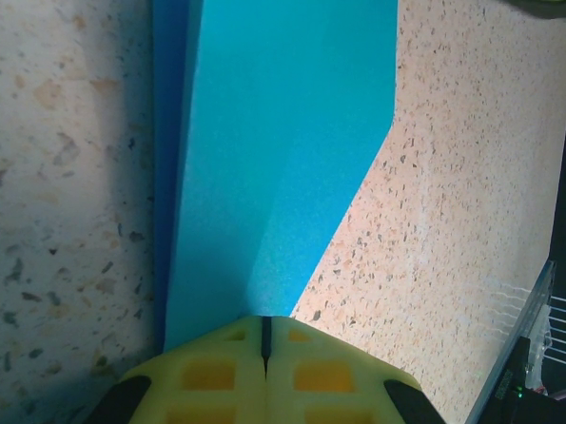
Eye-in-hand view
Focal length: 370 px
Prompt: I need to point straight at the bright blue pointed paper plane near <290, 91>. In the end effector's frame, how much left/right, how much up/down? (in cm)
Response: 0.5 cm to the right; 5.6 cm up

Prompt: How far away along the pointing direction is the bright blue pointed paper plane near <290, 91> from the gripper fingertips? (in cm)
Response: 2.0 cm

